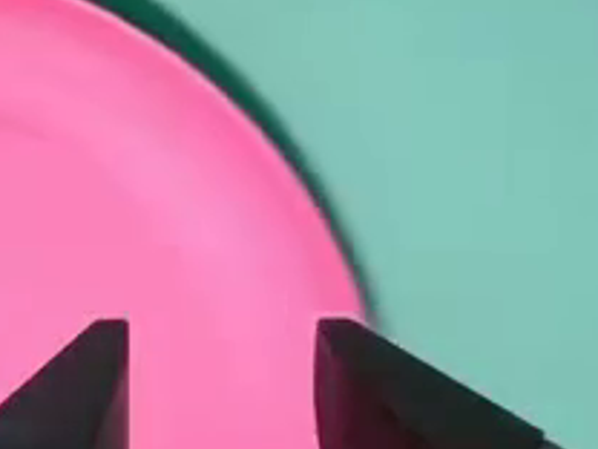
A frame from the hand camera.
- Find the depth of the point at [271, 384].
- About 251 mm from the camera.
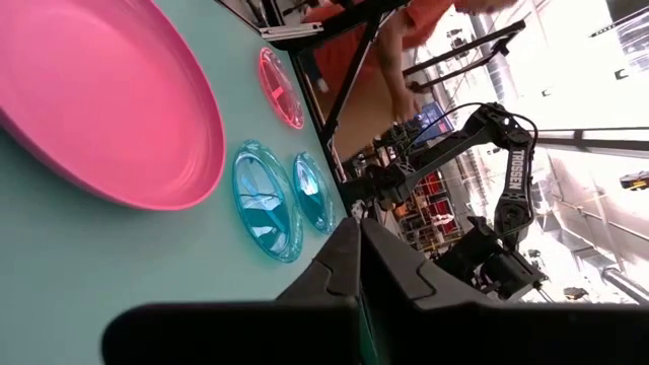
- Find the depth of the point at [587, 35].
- About 2905 mm from the camera.
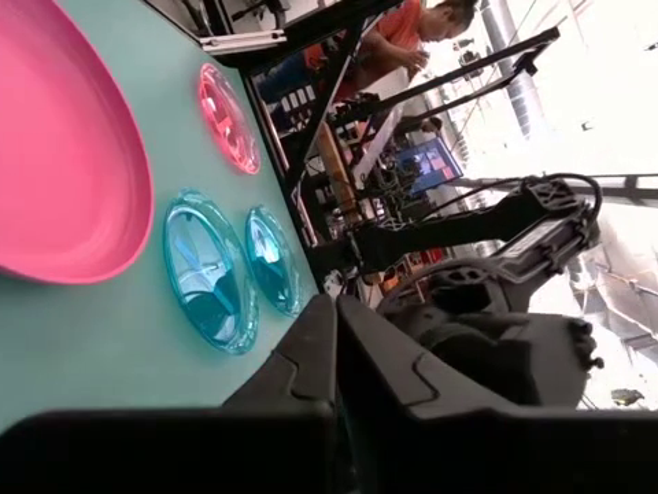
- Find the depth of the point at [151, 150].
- About 385 mm from the camera.
